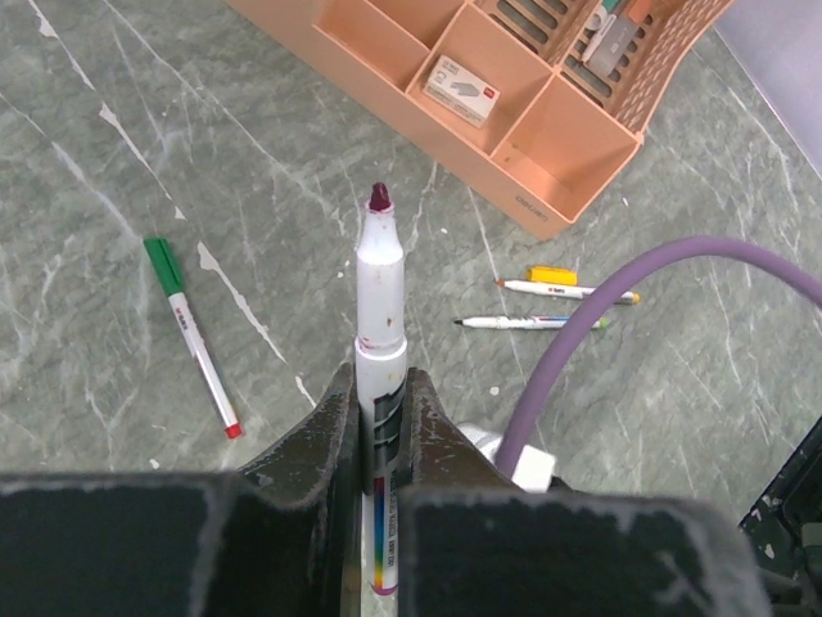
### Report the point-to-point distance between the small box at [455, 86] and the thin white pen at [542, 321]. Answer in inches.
7.7

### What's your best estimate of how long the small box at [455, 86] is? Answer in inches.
2.1

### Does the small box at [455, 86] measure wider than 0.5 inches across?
yes

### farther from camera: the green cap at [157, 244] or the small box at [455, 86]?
small box

